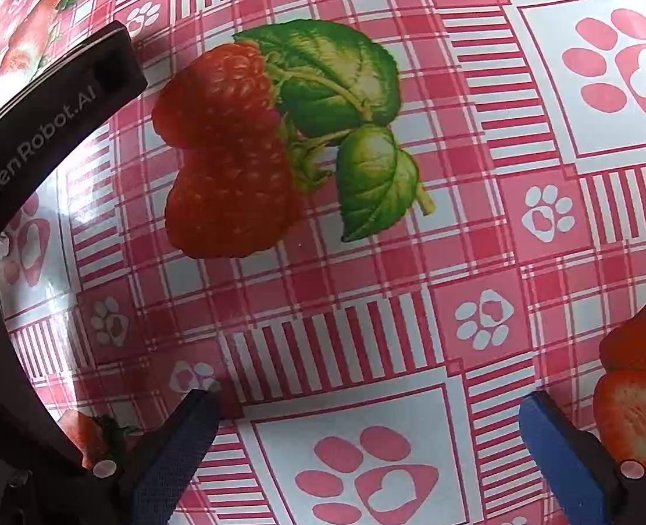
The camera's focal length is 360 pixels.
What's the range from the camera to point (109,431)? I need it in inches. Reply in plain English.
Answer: Looking through the camera, point (109,431) is about 6.1 inches away.
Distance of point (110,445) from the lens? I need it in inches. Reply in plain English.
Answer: The z-distance from the camera to point (110,445) is 6.1 inches.
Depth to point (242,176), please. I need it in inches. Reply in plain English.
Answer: The picture puts point (242,176) at a depth of 5.2 inches.
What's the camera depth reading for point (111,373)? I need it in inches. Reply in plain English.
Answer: Seen from the camera, point (111,373) lies at a depth of 5.8 inches.
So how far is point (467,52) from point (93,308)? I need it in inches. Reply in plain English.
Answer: A string stretched from point (467,52) to point (93,308) would measure 7.8 inches.
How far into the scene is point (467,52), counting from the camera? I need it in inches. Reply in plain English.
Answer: Along the camera's viewing axis, point (467,52) is 4.6 inches out.
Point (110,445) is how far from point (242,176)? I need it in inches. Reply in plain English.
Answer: As the crow flies, point (242,176) to point (110,445) is 6.2 inches.
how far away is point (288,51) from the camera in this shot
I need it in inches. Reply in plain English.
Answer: Point (288,51) is at a depth of 5.0 inches.
